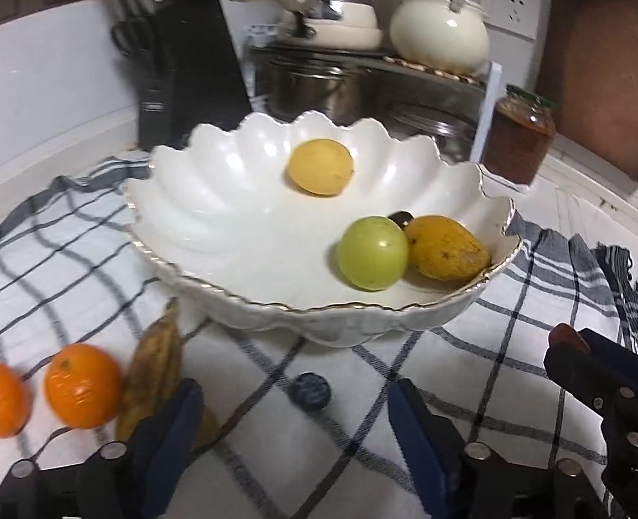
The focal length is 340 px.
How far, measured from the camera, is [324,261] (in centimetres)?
25.5

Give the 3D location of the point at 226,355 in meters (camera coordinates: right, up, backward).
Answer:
(-0.055, -0.056, -0.189)

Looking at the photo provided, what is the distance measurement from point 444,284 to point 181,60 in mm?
382

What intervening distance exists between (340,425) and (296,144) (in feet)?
0.905

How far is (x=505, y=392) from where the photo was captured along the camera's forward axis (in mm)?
183

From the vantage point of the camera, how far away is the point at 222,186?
0.996ft

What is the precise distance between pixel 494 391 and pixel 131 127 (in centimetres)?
53.8

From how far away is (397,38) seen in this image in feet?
1.448

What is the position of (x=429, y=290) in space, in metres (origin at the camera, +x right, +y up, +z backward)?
(0.074, -0.020, -0.220)

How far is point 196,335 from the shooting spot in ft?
0.649

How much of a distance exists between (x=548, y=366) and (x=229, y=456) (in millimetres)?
160

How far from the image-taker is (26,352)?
0.544ft

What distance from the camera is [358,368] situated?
0.629ft

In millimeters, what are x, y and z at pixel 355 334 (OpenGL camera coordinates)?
(17, -34, -153)

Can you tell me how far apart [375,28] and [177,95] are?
13.54 inches

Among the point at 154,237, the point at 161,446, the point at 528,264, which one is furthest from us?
the point at 528,264

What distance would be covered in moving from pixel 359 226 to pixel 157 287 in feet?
0.484

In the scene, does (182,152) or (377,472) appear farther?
(182,152)

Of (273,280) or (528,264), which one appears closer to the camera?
(273,280)

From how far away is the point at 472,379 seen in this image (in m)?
0.191

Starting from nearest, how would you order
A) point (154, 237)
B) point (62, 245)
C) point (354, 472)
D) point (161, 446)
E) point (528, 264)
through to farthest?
point (161, 446)
point (354, 472)
point (154, 237)
point (62, 245)
point (528, 264)

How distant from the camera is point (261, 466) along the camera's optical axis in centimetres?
14.1

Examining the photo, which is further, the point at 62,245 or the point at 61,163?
the point at 61,163
